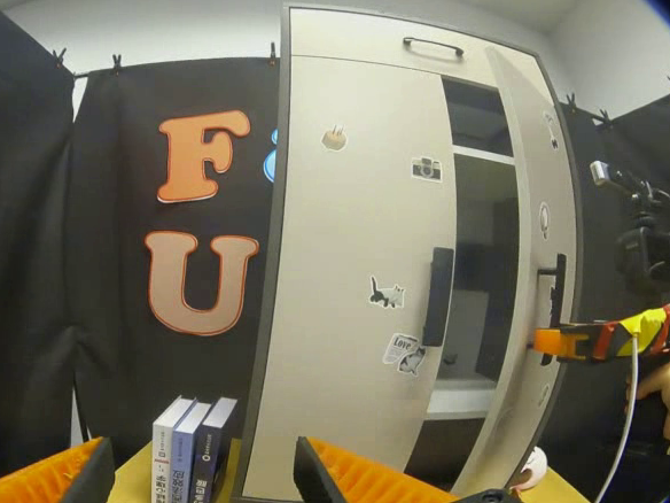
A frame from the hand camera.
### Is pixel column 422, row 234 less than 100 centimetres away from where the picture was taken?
Yes

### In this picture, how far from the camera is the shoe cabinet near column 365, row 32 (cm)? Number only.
55.0

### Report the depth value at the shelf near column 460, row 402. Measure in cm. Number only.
57.5

